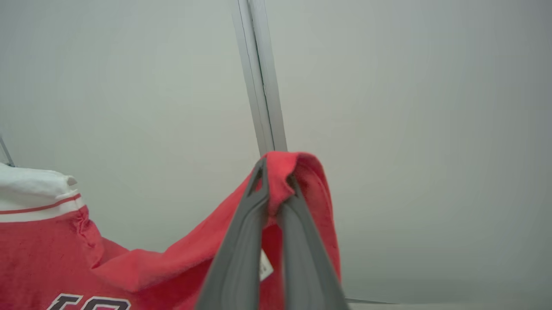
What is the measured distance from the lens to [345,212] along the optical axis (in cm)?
51.3

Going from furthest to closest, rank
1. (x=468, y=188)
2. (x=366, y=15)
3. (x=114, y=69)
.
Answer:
(x=114, y=69), (x=468, y=188), (x=366, y=15)

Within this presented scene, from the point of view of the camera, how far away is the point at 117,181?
2.070ft

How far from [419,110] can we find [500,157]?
192mm

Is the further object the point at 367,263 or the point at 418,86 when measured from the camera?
the point at 367,263

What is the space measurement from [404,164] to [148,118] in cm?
62.6

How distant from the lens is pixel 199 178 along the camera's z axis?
1.866 ft

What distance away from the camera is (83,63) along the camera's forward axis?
535 mm

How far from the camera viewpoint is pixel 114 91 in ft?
1.780

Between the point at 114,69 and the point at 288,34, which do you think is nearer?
the point at 288,34

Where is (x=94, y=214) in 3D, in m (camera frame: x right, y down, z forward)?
(-0.613, 0.212, 0.697)

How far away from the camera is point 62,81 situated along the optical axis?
565mm

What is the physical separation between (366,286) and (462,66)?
57.2cm

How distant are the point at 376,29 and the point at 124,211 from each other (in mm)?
841

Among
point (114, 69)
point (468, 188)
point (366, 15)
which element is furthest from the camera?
point (114, 69)

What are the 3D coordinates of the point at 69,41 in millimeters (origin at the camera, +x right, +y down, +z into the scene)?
(-539, -293, 524)

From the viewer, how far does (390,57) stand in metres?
0.395

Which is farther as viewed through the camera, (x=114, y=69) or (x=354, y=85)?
(x=114, y=69)

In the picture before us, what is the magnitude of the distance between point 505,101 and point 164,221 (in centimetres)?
87.2

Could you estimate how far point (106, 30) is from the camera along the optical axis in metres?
0.497

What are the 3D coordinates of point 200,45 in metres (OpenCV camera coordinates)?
(-0.165, -0.238, 0.465)

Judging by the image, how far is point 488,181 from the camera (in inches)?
16.61

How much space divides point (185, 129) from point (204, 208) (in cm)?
22.8
